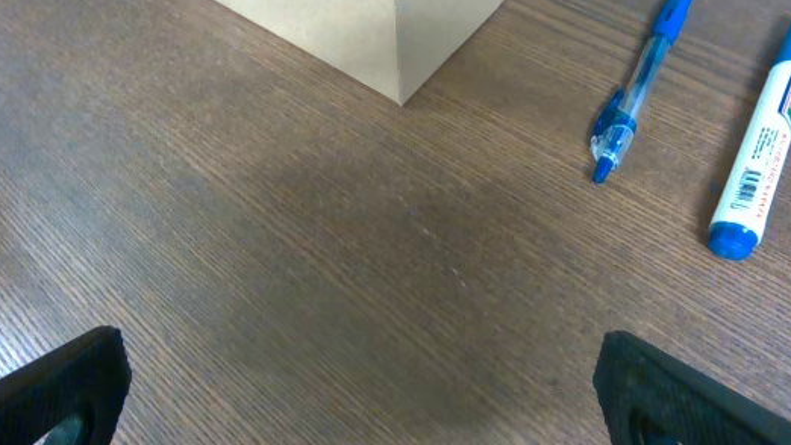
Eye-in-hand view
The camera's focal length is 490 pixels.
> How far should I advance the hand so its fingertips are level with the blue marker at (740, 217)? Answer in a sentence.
Only counting the approach direction, the blue marker at (740, 217) is forward of the fingertip plane by 8 centimetres.
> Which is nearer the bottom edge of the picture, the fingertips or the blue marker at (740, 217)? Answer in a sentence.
The fingertips are nearer the bottom of the picture than the blue marker at (740, 217).
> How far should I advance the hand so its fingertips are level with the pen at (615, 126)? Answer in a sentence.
Only counting the approach direction, the pen at (615, 126) is forward of the fingertip plane by 13 centimetres.
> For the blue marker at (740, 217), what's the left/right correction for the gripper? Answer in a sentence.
The TCP must translate sideways to align with the blue marker at (740, 217), by 14 centimetres right.
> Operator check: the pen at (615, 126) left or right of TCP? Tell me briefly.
The pen at (615, 126) lies to the gripper's right.
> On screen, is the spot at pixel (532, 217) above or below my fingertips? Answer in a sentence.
The spot at pixel (532, 217) appears above the fingertips in the photo.
